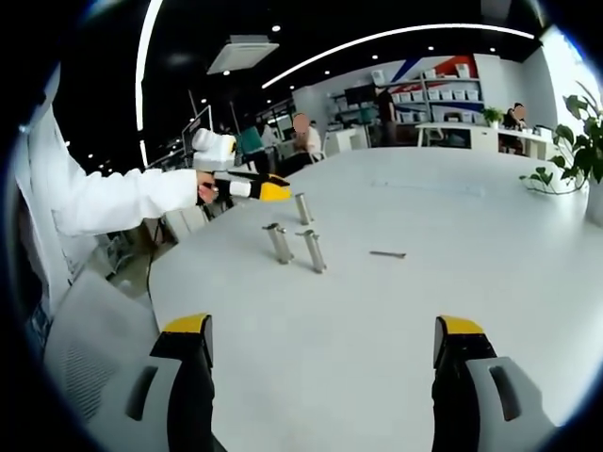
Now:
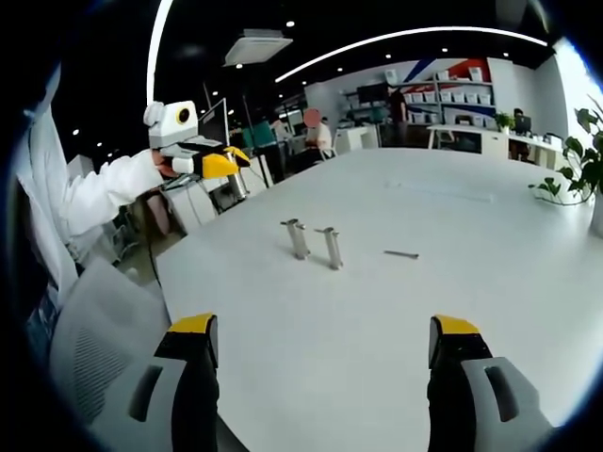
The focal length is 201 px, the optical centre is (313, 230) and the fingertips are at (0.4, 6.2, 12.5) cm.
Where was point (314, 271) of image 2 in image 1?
[298, 275]
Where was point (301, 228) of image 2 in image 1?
[282, 232]
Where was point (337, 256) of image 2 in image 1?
[320, 259]
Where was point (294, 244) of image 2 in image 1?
[276, 248]
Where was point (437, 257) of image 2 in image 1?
[425, 255]
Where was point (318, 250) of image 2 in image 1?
[301, 254]
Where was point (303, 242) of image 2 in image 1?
[286, 246]
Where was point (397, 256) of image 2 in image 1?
[384, 257]
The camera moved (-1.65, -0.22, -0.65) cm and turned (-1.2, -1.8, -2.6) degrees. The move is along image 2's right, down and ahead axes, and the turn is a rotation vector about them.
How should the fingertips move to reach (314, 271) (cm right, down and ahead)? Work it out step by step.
Same point in image 1: (298, 275)
Lens distortion: small
With the camera's turn undone = (298, 275) rotated by (1.2, 1.8, 2.6) degrees = (302, 270)
Parallax in x = 302 - 314 = -12 px
Pixels from centre = 302 - 313 = -11 px
Depth = (focal length * move right - pixels from centre * move ahead) / parallax = (201 * (-1.65) - (-11) * (-0.65)) / (-12) = (-331.65 - 7.15) / (-12) = -338.8 / (-12) = 28.2 cm
Right of the camera: about 0.1 cm
Down from the camera: about 5.9 cm
Offset = (right, down, depth) - fingertips = (0.1, 5.9, 28.2) - (0.4, 6.2, 12.5) = (-0.3, -0.3, 15.7) cm
Between the fingers? no
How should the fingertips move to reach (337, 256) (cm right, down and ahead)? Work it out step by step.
Same point in image 1: (320, 259)
Lens distortion: small
With the camera's turn undone = (320, 259) rotated by (1.2, 1.8, 2.6) degrees = (325, 255)
Parallax in x = 325 - 337 = -12 px
Pixels from centre = 325 - 313 = 12 px
Depth = (focal length * move right - pixels from centre * move ahead) / parallax = (201 * (-1.65) - 12 * (-0.65)) / (-12) = (-331.65 - (-7.8)) / (-12) = -323.85 / (-12) = 27.0 cm
Right of the camera = (x - centre x) * depth / focal length = (337 - 313) * 27.0 / 201 = 3.2 cm
Down from the camera = (y - centre y) * depth / focal length = (256 - 230) * 27.0 / 201 = 3.5 cm
Offset = (right, down, depth) - fingertips = (3.2, 3.5, 27.0) - (0.4, 6.2, 12.5) = (2.8, -2.7, 14.5) cm
Between the fingers? no
